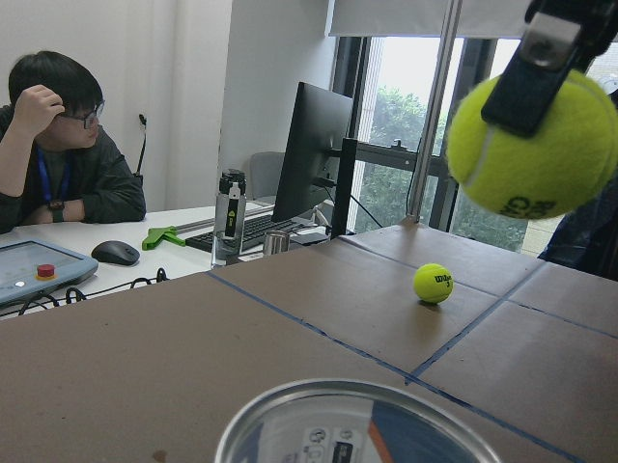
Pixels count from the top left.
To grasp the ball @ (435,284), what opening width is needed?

6.5 cm

